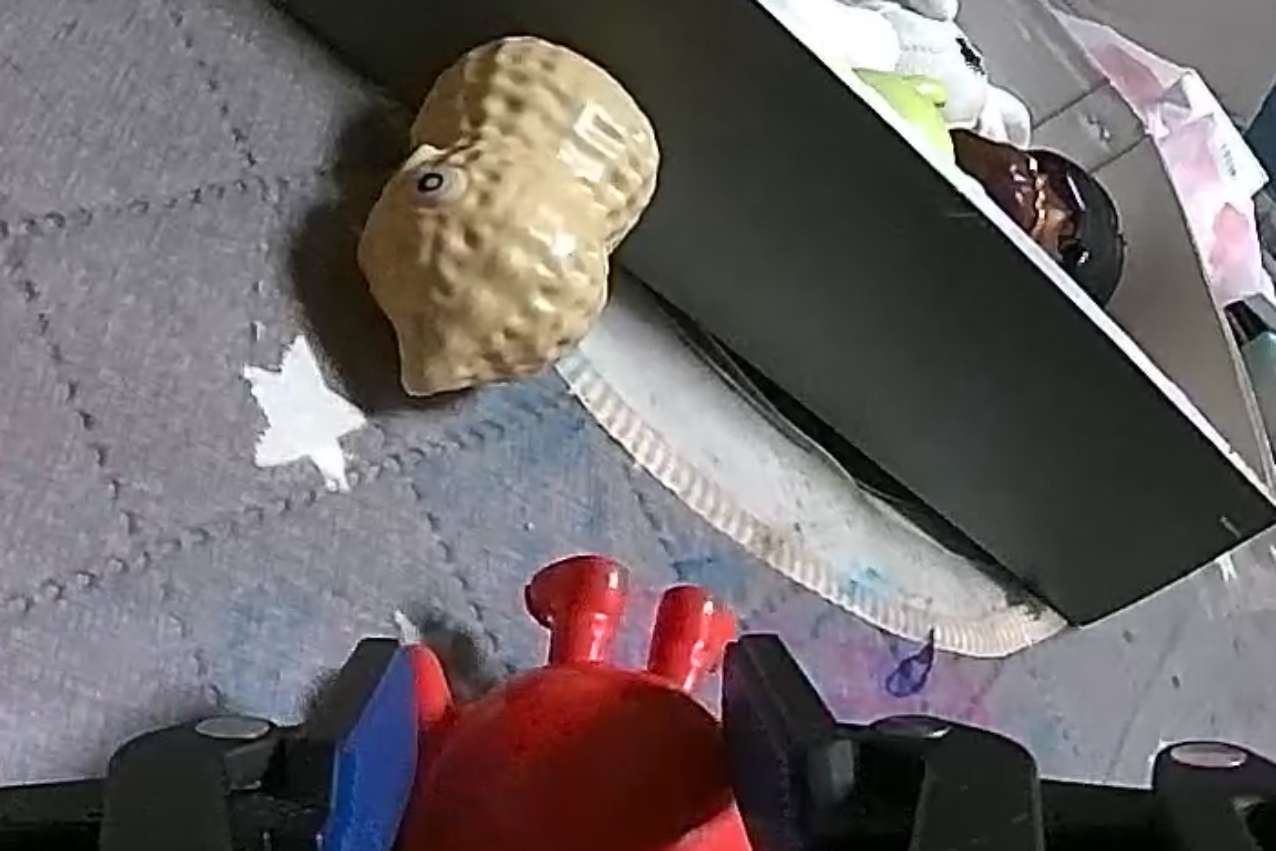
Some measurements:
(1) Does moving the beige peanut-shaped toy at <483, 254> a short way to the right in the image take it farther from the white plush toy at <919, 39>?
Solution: no
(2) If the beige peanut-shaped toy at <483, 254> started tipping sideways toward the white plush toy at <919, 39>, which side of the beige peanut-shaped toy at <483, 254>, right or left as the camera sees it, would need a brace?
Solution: right
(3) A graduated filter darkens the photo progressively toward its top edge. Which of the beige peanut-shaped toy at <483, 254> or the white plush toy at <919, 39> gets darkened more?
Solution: the white plush toy
